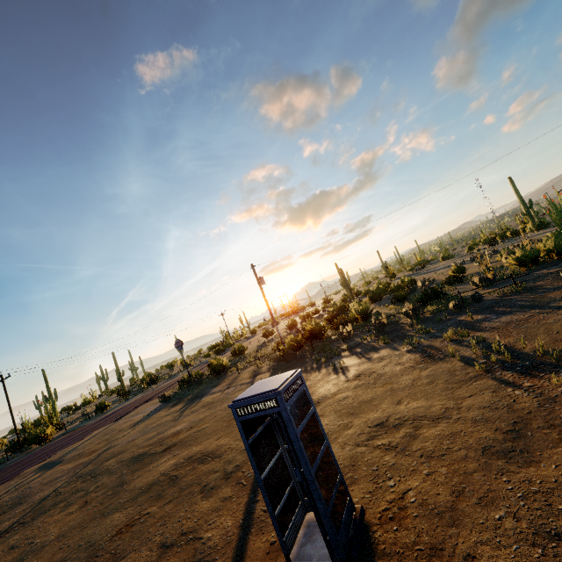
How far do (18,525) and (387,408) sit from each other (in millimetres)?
14279

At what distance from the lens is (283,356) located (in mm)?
22297

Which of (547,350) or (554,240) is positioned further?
(554,240)

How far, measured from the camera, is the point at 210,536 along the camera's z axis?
5891 millimetres

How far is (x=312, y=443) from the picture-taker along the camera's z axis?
4.54 m

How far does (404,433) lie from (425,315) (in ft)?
43.9

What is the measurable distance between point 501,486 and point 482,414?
2.24m

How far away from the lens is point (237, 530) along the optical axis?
5.78m

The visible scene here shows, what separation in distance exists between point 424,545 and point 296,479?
219cm

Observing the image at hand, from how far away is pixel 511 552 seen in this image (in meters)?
3.45

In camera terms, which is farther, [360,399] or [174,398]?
[174,398]

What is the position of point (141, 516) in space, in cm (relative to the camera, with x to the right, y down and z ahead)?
(-385, 652, 777)

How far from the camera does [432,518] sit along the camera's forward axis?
4.34 m

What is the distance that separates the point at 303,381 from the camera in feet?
16.8

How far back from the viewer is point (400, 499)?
4934 mm

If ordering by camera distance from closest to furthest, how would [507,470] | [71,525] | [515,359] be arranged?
[507,470], [515,359], [71,525]

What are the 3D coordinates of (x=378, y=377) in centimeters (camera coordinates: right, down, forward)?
(384, 381, 1112)

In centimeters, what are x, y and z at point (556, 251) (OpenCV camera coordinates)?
(1924, -206, 1964)

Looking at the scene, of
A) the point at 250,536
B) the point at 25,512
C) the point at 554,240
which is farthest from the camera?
the point at 554,240

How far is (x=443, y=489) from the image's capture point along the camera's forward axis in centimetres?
475

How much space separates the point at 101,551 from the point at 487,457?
29.7ft

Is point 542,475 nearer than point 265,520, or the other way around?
point 542,475

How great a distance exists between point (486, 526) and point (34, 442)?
37.8m
